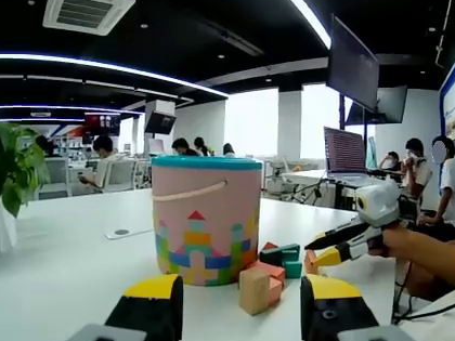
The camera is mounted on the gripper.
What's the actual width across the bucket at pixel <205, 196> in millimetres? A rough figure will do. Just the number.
172

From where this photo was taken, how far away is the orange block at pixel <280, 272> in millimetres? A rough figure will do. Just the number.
337

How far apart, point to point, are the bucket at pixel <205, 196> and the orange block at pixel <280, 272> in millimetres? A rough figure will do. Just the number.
169

